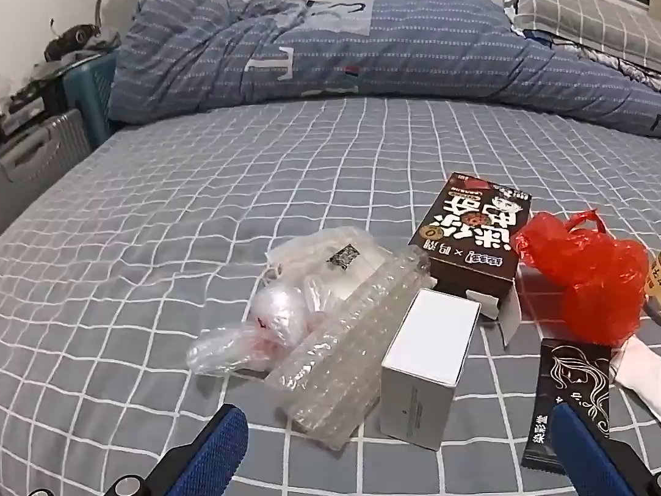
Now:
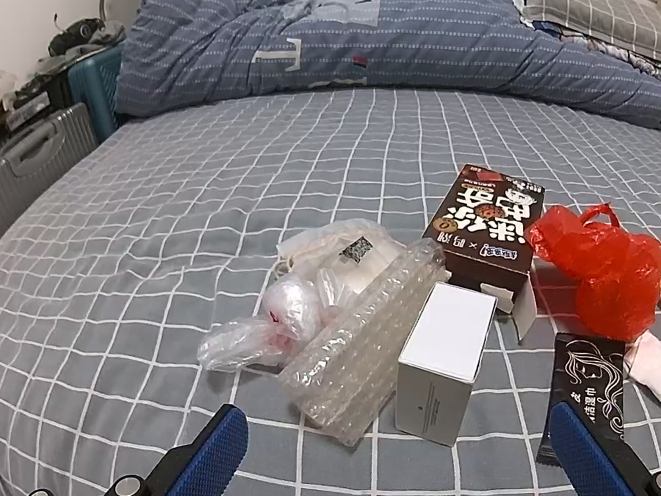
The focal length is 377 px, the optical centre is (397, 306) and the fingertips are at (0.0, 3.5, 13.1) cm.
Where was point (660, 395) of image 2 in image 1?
[646, 399]
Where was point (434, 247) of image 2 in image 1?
[420, 254]
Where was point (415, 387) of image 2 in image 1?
[399, 392]
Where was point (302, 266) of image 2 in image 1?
[290, 273]
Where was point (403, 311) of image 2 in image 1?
[388, 317]
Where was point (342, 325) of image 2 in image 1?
[327, 331]
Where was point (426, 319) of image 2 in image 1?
[409, 325]
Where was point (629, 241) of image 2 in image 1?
[613, 246]
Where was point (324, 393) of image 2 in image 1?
[310, 397]
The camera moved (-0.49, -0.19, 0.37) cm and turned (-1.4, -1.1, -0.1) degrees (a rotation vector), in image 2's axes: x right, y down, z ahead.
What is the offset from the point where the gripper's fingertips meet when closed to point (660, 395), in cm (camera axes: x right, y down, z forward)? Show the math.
In image 1: (646, 399)
Lens distortion: too large to triangulate
Depth ≈ 23.0 cm
Right of the camera ≈ 20.0 cm
Down from the camera ≈ 6.7 cm
Offset = (right, down, depth) − fingertips = (20.0, 6.7, 23.0) − (0.0, 3.5, 13.1) = (20.0, 3.2, 9.9) cm
Between the fingers? no
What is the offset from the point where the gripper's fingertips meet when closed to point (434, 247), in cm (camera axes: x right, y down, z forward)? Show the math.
In image 1: (420, 254)
Lens distortion: small
Without the rotation = (420, 254) rotated by (1.4, 1.1, 0.1) degrees = (427, 245)
Disparity in x = 427 − 434 = -7 px, too small to triangulate
Depth ≈ 27.4 cm
Right of the camera = (x − centre x) × depth / focal length = (434 − 397) × 27.4 / 377 = 2.7 cm
Down from the camera = (y − centre y) × depth / focal length = (247 − 306) × 27.4 / 377 = -4.3 cm
Offset = (right, down, depth) − fingertips = (2.7, -4.3, 27.4) − (0.0, 3.5, 13.1) = (2.7, -7.8, 14.3) cm
Between the fingers? no
